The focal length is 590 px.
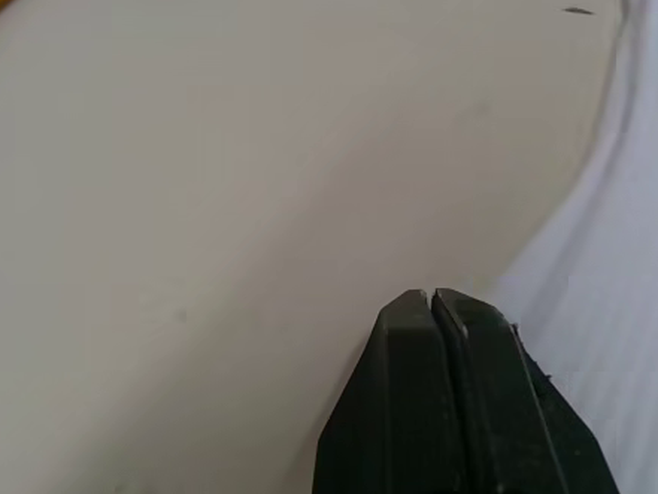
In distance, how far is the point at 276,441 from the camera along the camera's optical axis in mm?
93

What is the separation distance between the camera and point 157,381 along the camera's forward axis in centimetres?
9.9

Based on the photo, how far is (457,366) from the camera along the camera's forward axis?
0.225 feet

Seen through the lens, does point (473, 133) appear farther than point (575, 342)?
Yes

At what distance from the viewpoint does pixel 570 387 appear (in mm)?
91

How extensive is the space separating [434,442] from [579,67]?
0.356 feet

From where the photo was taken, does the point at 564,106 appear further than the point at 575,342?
Yes

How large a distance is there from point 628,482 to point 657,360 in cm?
2.2

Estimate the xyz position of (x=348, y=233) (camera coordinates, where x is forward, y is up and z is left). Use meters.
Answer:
(0.113, 0.003, -0.004)

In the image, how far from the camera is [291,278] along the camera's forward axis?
0.108 meters

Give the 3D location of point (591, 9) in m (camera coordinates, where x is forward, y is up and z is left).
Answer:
(0.146, 0.061, -0.067)

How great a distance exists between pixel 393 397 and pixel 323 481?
11mm

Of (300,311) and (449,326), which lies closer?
(449,326)

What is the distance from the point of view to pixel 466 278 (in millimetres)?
104

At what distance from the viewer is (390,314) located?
3.42 inches

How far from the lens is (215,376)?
0.099 meters

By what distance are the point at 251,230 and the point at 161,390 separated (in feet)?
0.109

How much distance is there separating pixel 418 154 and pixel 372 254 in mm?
26

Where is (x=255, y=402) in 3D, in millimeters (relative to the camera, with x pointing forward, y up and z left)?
(96, -25, 12)

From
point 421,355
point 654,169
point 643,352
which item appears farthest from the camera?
point 654,169

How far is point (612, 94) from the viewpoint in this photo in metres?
0.129

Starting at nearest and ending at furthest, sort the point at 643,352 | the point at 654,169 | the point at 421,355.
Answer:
1. the point at 421,355
2. the point at 643,352
3. the point at 654,169

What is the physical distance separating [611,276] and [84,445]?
0.092 metres
